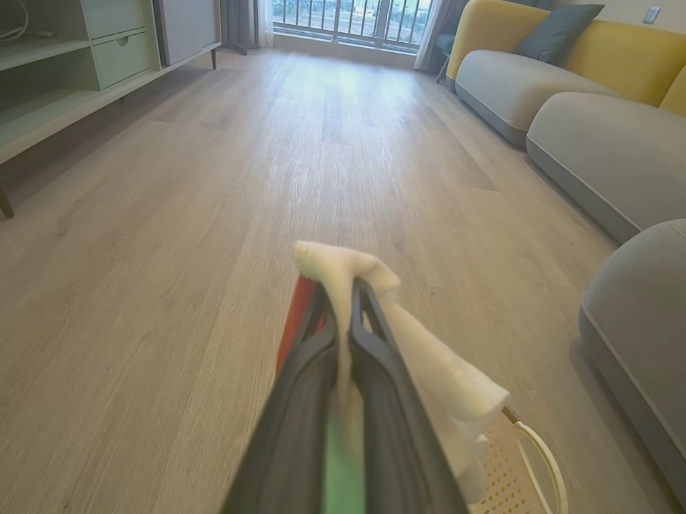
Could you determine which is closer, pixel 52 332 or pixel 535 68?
pixel 52 332

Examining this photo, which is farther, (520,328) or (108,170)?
(108,170)

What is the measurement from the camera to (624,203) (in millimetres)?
1095

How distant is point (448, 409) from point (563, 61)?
2.926m

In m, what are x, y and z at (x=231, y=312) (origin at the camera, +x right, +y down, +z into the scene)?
(-0.236, 0.116, 0.745)

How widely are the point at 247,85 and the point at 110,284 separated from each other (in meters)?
1.854

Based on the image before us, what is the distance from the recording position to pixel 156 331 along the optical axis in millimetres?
686

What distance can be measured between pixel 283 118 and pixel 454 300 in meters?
1.343

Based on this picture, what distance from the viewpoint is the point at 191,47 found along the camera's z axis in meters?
1.825

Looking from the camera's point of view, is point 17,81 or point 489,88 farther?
point 489,88

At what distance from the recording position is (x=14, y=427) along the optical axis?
523 millimetres

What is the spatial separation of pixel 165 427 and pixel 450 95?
2.931 metres

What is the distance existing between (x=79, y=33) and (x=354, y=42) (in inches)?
126.83

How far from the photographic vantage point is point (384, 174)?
139.2 centimetres

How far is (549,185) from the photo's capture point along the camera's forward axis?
59.14 inches

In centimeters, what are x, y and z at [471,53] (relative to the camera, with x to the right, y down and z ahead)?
(96.2, -153.4, 252.3)

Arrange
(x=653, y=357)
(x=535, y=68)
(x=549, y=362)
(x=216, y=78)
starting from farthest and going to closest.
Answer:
(x=216, y=78), (x=535, y=68), (x=549, y=362), (x=653, y=357)

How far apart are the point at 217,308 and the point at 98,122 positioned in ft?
3.995

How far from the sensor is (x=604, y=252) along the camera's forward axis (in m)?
1.117

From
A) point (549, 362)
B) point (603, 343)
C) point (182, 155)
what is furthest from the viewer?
point (182, 155)

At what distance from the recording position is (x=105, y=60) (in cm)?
114.5

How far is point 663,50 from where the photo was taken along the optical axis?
156.6 centimetres

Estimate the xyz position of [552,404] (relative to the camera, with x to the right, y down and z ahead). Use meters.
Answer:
(0.397, 0.282, 0.651)
